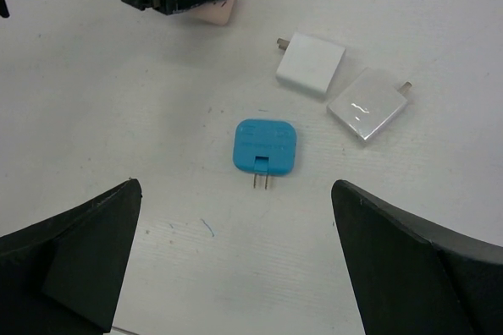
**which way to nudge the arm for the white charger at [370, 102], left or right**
right

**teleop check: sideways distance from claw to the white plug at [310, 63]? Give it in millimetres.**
73 millimetres to the right

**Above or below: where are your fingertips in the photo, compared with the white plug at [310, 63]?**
below

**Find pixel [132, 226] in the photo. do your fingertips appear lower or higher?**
higher

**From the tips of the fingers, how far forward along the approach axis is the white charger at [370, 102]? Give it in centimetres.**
approx. 15.6 centimetres

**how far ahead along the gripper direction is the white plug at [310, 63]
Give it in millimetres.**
approx. 199 millimetres

